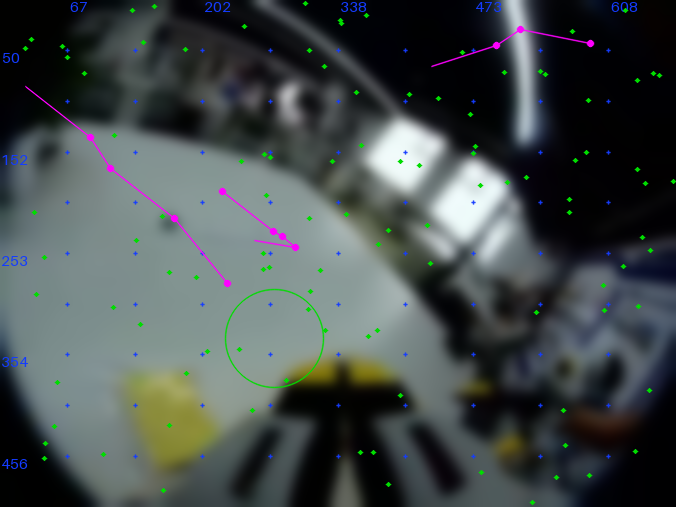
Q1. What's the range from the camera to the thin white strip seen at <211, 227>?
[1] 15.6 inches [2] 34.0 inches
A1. [1] 15.6 inches

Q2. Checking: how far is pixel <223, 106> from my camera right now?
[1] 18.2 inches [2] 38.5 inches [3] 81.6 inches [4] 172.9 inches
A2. [3] 81.6 inches

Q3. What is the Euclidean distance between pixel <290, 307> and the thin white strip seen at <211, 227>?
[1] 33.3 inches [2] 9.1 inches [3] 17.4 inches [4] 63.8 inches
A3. [2] 9.1 inches

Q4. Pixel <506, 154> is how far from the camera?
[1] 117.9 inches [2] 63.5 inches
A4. [1] 117.9 inches

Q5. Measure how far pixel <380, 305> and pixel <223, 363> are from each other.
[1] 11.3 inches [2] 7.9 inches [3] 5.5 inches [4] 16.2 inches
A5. [4] 16.2 inches

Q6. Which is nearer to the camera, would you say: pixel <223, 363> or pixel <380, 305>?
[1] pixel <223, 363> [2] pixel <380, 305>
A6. [1] pixel <223, 363>

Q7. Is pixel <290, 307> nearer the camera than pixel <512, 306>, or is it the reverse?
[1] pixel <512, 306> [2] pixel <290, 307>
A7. [2] pixel <290, 307>

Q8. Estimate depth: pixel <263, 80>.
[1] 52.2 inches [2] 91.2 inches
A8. [2] 91.2 inches

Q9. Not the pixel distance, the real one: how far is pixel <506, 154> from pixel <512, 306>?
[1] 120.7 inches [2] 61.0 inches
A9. [1] 120.7 inches

